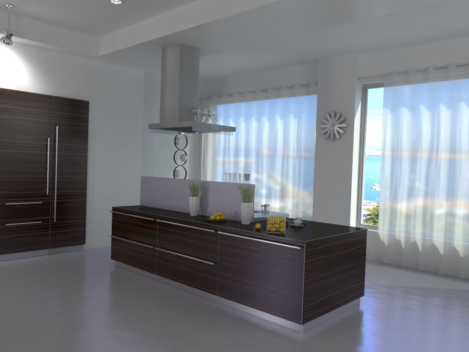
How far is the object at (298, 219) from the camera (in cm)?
483.9
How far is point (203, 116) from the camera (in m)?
5.83
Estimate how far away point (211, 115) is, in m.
5.94
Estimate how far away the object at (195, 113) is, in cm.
577.7
